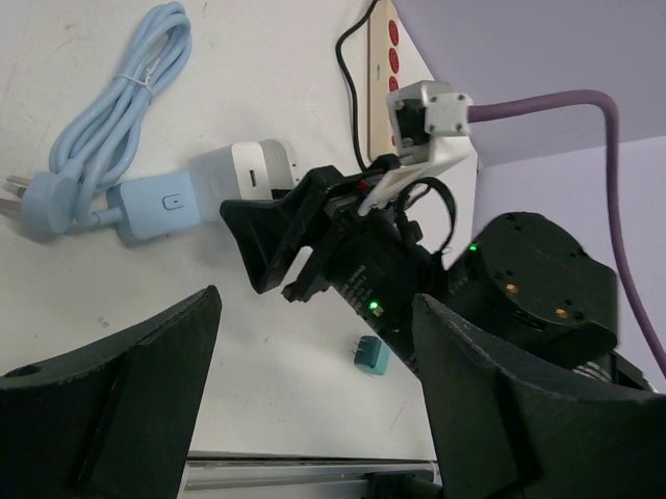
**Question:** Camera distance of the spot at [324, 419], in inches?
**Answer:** The depth is 19in.

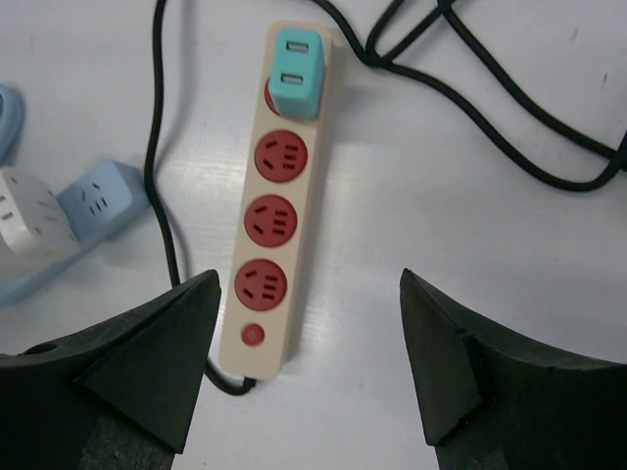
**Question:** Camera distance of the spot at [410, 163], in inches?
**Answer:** The depth is 11in.

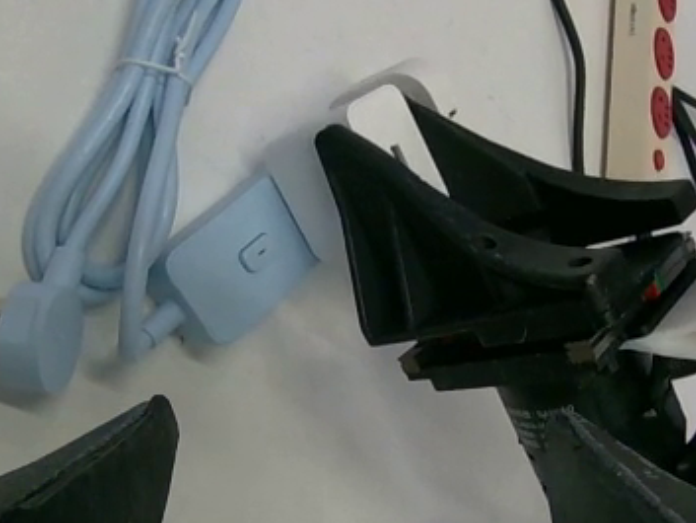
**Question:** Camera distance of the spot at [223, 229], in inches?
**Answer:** The depth is 12in.

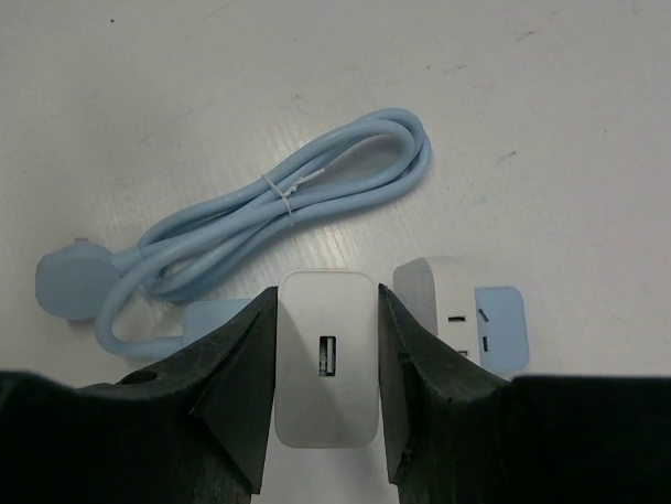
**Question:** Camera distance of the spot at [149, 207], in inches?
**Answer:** The depth is 10in.

